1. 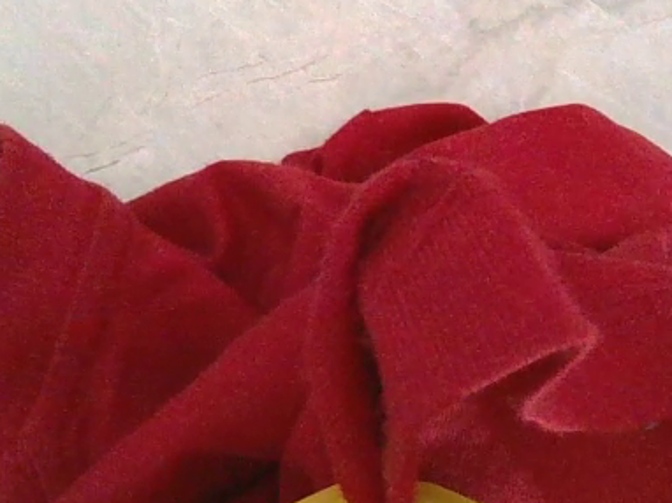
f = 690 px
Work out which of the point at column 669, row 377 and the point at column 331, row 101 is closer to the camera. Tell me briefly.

The point at column 669, row 377, it seems.

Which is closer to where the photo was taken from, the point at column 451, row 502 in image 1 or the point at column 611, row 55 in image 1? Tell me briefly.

Should be the point at column 451, row 502 in image 1.

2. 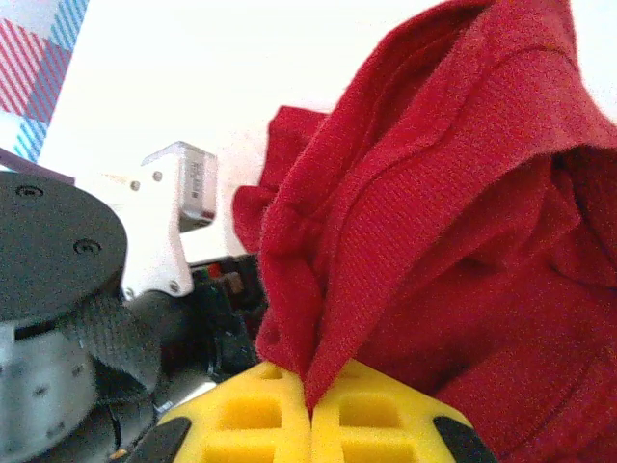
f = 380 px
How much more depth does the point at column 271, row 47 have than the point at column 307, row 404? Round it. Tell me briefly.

Roughly 22 cm farther from the camera.

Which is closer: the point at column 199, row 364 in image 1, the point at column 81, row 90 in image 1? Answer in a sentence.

The point at column 199, row 364 in image 1 is closer to the camera.

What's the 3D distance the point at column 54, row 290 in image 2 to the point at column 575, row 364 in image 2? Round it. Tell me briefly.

Looks like 18 cm.

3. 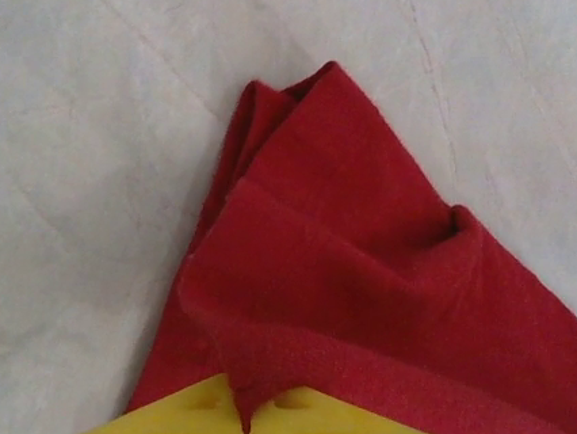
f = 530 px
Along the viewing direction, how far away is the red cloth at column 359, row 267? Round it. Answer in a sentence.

The camera is 18 cm from the red cloth at column 359, row 267.

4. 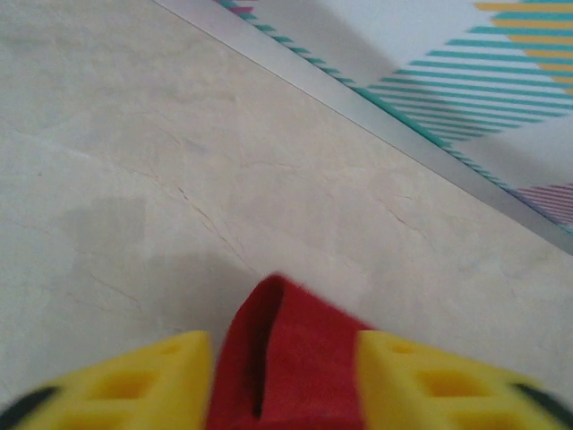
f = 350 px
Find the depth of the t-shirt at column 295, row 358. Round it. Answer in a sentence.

The t-shirt at column 295, row 358 sits about 17 cm away.

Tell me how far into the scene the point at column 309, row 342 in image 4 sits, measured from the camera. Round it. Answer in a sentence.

I'd estimate 18 cm.

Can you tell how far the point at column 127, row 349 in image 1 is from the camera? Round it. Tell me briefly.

Roughly 14 cm from the viewpoint.

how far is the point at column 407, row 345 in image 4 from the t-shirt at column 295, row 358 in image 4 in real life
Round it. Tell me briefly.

Close to 11 cm.

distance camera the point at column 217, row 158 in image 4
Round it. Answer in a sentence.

The point at column 217, row 158 in image 4 sits about 18 cm away.

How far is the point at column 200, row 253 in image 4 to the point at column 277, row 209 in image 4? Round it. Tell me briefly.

Around 5 cm, point to point.

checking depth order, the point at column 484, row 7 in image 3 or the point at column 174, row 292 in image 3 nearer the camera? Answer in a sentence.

The point at column 174, row 292 in image 3 is closer.

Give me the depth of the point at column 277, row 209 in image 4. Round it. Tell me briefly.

Around 20 cm.

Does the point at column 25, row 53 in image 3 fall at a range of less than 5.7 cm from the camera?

no

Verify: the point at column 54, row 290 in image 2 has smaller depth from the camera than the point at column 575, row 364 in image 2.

yes

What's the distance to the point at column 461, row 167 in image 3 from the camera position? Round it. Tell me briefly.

Roughly 22 cm.

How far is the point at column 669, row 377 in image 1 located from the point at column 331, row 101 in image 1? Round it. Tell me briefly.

Just about 15 cm.

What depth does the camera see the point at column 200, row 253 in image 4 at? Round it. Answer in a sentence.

It's about 18 cm away.

